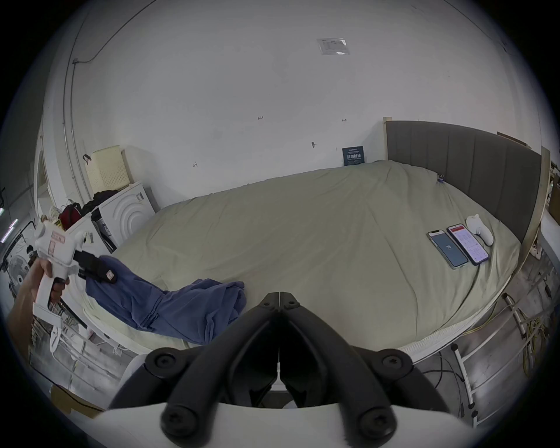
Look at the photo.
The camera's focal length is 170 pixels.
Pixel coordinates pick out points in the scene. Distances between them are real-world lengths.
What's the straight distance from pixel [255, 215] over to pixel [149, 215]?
127.0 centimeters.
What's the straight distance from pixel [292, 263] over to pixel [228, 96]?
125.5 centimeters.
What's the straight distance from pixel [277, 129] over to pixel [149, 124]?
119.2 centimeters.
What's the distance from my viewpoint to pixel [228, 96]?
95.1 centimeters.
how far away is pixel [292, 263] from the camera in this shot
40.0 centimeters.
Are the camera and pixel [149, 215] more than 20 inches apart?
Yes.
